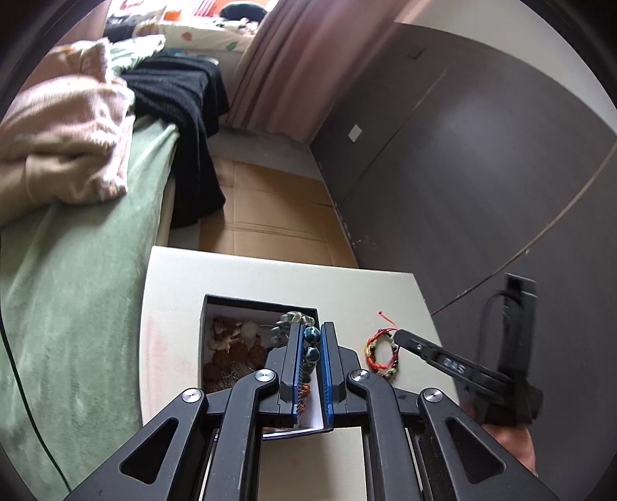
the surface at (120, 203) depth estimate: 9.1 inches
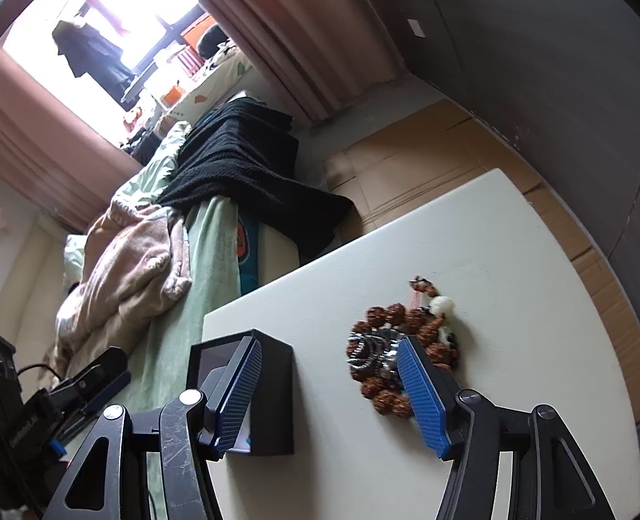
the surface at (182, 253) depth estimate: 21.1 inches
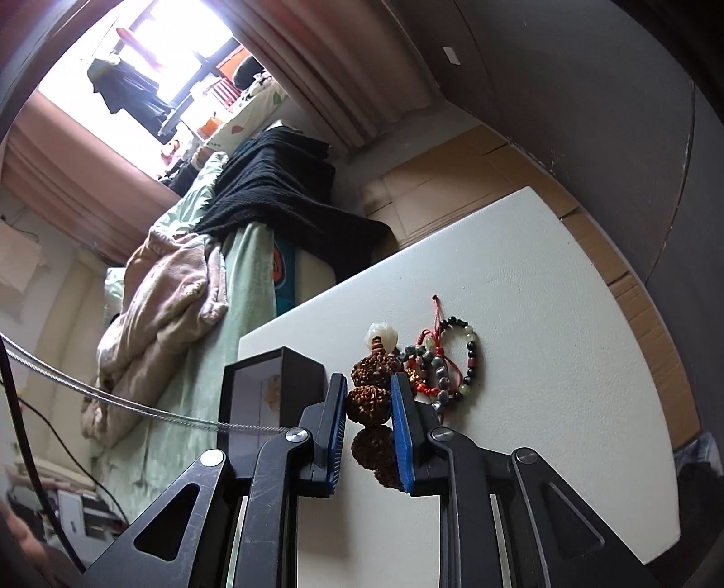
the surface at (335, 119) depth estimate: 45.9 inches
